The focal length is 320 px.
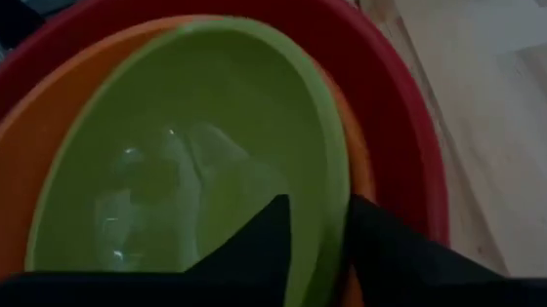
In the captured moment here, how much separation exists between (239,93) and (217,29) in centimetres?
3.1

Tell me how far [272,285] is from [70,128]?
0.162m

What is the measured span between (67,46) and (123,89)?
2.78 inches

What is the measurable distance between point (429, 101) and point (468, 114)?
2.8 centimetres

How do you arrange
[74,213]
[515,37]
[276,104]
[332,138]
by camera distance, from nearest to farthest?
[332,138] → [276,104] → [74,213] → [515,37]

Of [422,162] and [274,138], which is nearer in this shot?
[422,162]

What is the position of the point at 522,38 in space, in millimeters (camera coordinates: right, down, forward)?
(184, -85, 223)

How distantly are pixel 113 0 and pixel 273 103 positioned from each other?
133mm

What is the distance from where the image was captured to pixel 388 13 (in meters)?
0.265

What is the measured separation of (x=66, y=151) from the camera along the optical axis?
17.2 centimetres

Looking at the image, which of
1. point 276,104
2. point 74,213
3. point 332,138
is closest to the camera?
point 332,138

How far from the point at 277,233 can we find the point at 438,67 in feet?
0.718

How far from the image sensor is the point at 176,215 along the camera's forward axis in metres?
0.173

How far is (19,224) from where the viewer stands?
0.571 feet

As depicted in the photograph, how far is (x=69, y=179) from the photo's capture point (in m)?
0.172

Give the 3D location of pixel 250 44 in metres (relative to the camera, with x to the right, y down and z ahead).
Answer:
(-0.010, -0.048, 0.139)

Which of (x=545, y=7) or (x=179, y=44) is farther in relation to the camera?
(x=545, y=7)

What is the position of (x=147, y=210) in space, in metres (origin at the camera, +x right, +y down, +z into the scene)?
(-0.068, 0.031, 0.175)

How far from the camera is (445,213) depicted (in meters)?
0.107

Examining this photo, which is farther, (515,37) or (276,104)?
(515,37)

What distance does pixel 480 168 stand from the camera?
0.201 metres

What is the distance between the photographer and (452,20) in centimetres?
24.6

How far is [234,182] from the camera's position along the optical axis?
0.552ft
